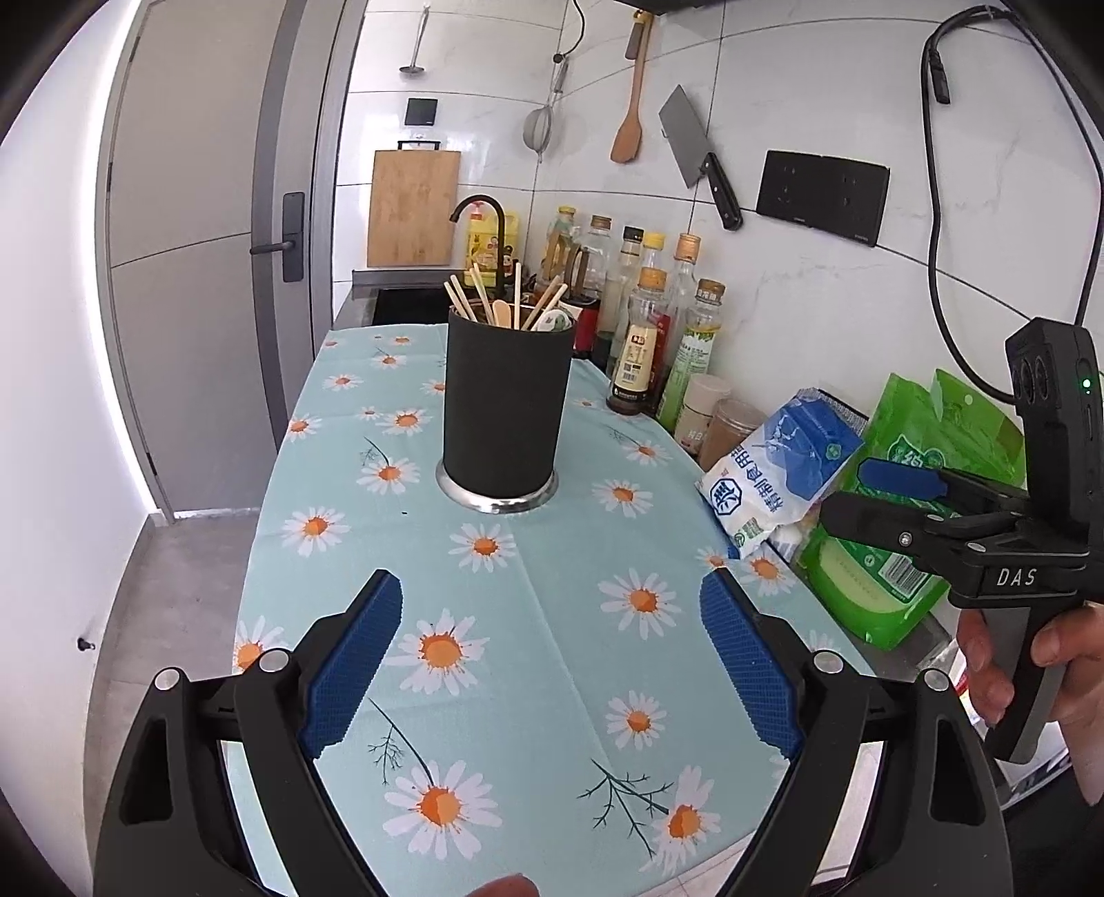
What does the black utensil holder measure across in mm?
100 mm
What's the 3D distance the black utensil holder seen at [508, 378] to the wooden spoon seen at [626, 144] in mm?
631 mm
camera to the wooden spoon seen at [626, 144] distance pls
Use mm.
623 mm
